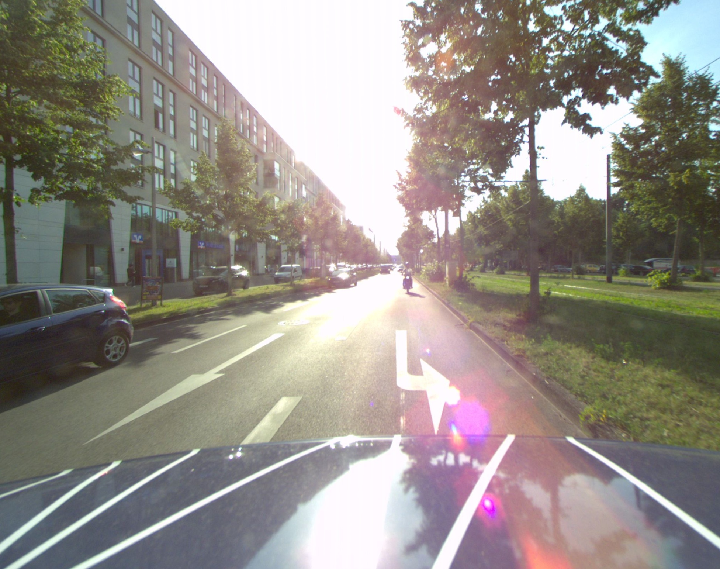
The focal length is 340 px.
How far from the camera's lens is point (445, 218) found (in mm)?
21736

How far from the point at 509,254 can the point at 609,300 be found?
61.2 m

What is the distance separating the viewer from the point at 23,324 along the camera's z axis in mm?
5403

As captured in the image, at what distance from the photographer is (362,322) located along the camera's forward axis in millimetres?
10113

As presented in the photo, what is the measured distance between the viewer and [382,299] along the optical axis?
1663 centimetres

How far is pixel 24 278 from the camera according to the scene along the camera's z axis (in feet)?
72.0

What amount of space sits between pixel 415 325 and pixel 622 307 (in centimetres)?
754

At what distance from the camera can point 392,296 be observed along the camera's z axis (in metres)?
17.7

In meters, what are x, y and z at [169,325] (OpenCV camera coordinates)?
(-5.92, 1.25, 11.55)

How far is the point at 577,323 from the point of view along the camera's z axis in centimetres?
790

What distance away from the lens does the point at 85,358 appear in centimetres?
580

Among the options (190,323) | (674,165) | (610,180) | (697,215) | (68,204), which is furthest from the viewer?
(697,215)

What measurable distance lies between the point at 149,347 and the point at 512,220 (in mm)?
36171

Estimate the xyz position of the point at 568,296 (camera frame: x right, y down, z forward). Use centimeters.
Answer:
(946, 56, 1409)

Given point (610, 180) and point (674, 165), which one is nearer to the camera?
point (674, 165)

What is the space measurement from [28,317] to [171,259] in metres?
30.7

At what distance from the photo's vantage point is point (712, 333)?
21.2ft

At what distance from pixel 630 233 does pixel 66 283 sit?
163 ft

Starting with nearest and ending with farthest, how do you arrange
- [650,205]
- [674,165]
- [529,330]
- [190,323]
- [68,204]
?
[529,330] → [68,204] → [190,323] → [674,165] → [650,205]

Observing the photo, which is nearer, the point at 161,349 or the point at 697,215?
the point at 161,349

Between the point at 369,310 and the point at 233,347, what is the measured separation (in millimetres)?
5880

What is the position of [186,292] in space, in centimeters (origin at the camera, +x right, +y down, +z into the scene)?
(-1131, 49, 2401)
